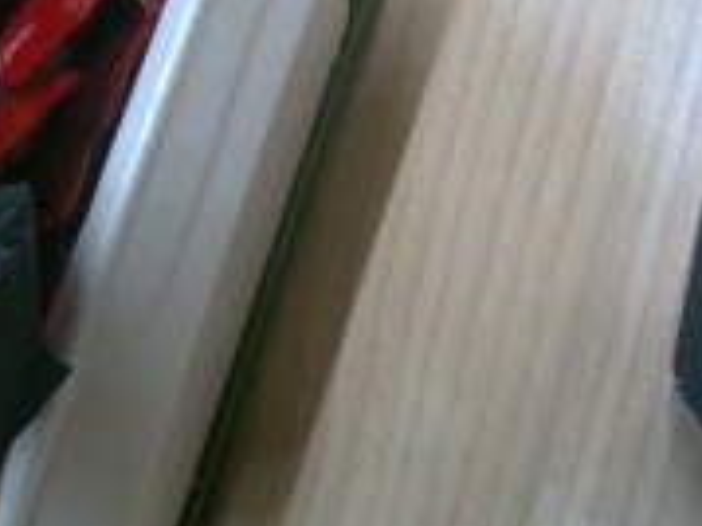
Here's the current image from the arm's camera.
camera range to the white tray at (209,229) = 12 cm
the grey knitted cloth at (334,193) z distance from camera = No grey knitted cloth visible
